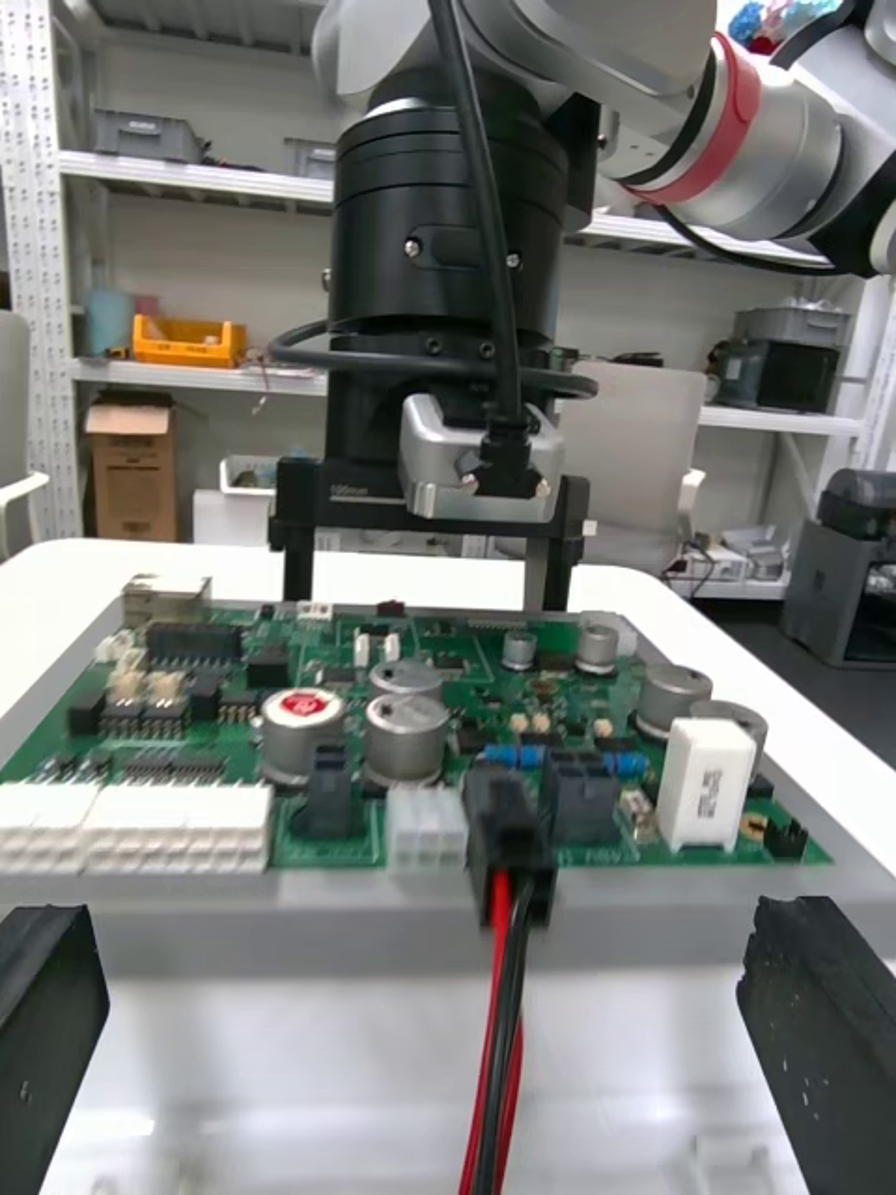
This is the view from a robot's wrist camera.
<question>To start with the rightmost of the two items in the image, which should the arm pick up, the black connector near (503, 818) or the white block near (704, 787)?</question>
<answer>the white block</answer>
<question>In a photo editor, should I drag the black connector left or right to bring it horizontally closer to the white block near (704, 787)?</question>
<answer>right</answer>
